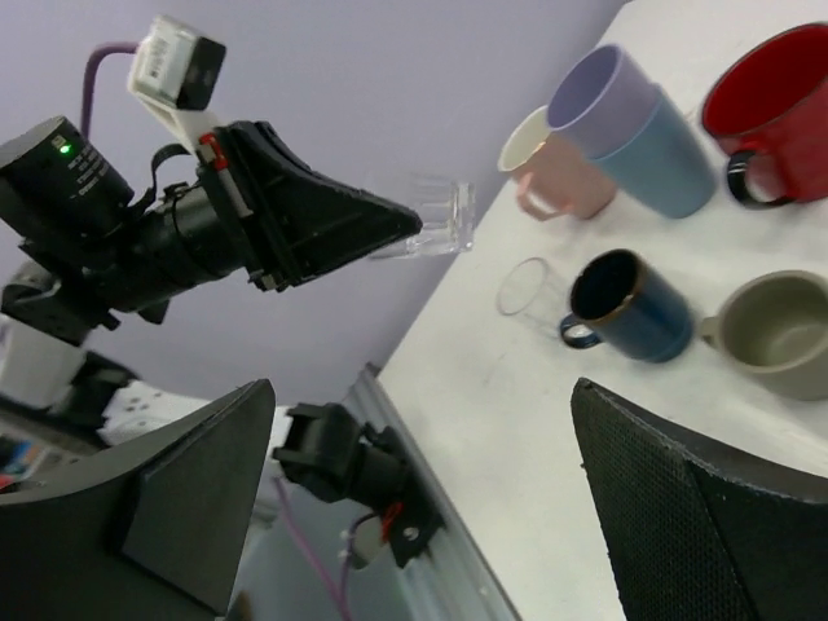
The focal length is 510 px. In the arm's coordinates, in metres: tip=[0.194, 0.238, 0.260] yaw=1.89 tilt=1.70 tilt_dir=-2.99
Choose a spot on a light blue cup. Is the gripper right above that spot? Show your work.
Light blue cup: pixel (663, 168)
Going straight down, the gripper lands at: (816, 611)
Offset right in the picture: about 0.085 m (as if seen from straight overhead; perspective puts the point's pixel left of the landing spot)
Offset up in the picture: about 0.289 m
Picture right, in the arm's axes = (cos(yaw), sin(yaw)) = (cos(1.89), sin(1.89)) = (-0.314, 0.949)
Picture up, in the arm's axes = (-sin(yaw), cos(yaw)) = (-0.949, -0.314)
Move = offset right * picture right + offset up * picture up = 0.085 * (-0.314, 0.949) + 0.289 * (-0.949, -0.314) = (-0.301, -0.010) m
Goal = tip + move = (0.194, 0.238) + (-0.301, -0.010) = (-0.107, 0.228) m
Length of the move = sqrt((-0.301)^2 + (-0.010)^2) = 0.301 m
Lined up (within 0.02 m)? 0.301 >= 0.02, so no
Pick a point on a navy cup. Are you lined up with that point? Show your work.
Navy cup: pixel (630, 309)
Going straight down, the gripper lands at: (816, 611)
Offset right in the picture: about 0.011 m (as if seen from straight overhead; perspective puts the point's pixel left of the landing spot)
Offset up in the picture: about 0.170 m
Picture right, in the arm's axes = (cos(yaw), sin(yaw)) = (cos(1.89), sin(1.89)) = (-0.314, 0.949)
Picture up, in the arm's axes = (-sin(yaw), cos(yaw)) = (-0.949, -0.314)
Move = offset right * picture right + offset up * picture up = 0.011 * (-0.314, 0.949) + 0.170 * (-0.949, -0.314) = (-0.165, -0.043) m
Goal = tip + move = (0.194, 0.238) + (-0.165, -0.043) = (0.029, 0.195) m
Length of the move = sqrt((-0.165)^2 + (-0.043)^2) = 0.171 m
Lined up (within 0.02 m)? 0.171 >= 0.02, so no
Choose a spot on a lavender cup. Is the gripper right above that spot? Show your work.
Lavender cup: pixel (604, 100)
Going straight down, the gripper lands at: (816, 611)
Offset right in the picture: about 0.088 m (as if seen from straight overhead; perspective puts the point's pixel left of the landing spot)
Offset up in the picture: about 0.283 m
Picture right, in the arm's axes = (cos(yaw), sin(yaw)) = (cos(1.89), sin(1.89)) = (-0.314, 0.949)
Picture up, in the arm's axes = (-sin(yaw), cos(yaw)) = (-0.949, -0.314)
Move = offset right * picture right + offset up * picture up = 0.088 * (-0.314, 0.949) + 0.283 * (-0.949, -0.314) = (-0.296, -0.005) m
Goal = tip + move = (0.194, 0.238) + (-0.296, -0.005) = (-0.102, 0.233) m
Length of the move = sqrt((-0.296)^2 + (-0.005)^2) = 0.296 m
Lined up (within 0.02 m)? 0.296 >= 0.02, so no
